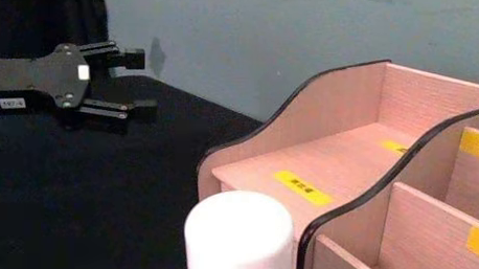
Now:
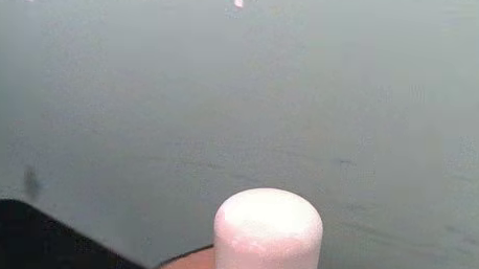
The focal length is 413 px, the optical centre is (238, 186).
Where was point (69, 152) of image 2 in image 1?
[193, 13]
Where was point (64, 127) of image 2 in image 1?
out of view
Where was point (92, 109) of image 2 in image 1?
out of view
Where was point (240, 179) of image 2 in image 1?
[393, 3]
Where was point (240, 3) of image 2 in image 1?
out of view
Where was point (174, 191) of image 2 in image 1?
[310, 34]
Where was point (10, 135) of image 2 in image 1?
[133, 8]
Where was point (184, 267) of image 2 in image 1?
[341, 82]
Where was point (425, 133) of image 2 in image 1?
out of view
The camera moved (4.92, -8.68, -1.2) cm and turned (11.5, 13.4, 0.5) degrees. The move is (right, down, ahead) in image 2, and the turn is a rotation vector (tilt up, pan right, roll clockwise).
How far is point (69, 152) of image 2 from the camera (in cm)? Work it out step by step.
Same point in image 1: (193, 13)
Lens distortion: small
Without the rotation = (193, 13) rotated by (-11.5, -13.4, -0.5) degrees = (95, 99)
Disparity in y = 99 - 152 = -53 px
Pixels from centre = 99 - 186 = -87 px
Depth = (focal length * move down - pixels from centre * move ahead) / disparity = (413 * (-8.68) - (-87) * (-1.2)) / (-53) = (-3584.84 - 104.4) / (-53) = -3689.24 / (-53) = 69.6 cm
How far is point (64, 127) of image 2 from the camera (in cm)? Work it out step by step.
Same point in image 1: out of view, so can't triangulate
Estimated depth: about 67.9 cm
